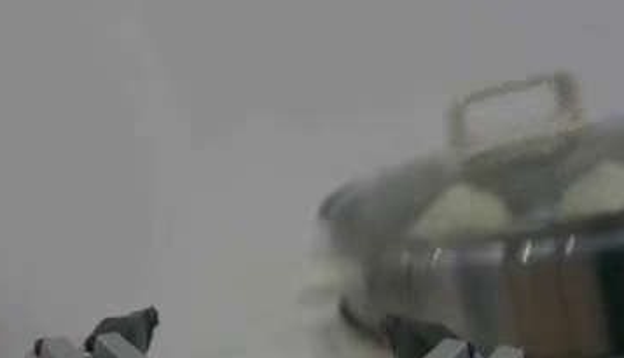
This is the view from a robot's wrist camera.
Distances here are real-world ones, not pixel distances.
The straight-line distance between the point at (161, 18) and the point at (359, 65) is 18.0 centimetres.
The vector from the point at (317, 18) to the point at (6, 81) has a length of 29.3 centimetres.
In this image, the depth of the point at (238, 212) is roughly 53.1 centimetres.
The point at (6, 81) lies at roughly 50.7 centimetres from the camera.
